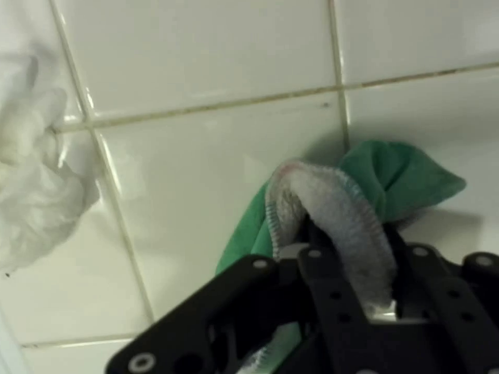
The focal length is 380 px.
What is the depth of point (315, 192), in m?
0.146
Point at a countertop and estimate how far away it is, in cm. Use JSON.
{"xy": [192, 67], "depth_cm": 16.0}
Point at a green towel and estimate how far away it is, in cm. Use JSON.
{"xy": [400, 179], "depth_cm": 15.5}
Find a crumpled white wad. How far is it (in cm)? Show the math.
Pixel: (10, 172)
Endpoints: (18, 55), (18, 267)
Apparent span = 267 − 55 = 212 px
Real span ≈ 9.0 cm
Distance from the camera = focal length × real span ÷ apparent span = 380 × 9.0 ÷ 212 = 16.1 cm
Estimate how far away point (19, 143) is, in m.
0.158
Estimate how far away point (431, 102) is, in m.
0.158
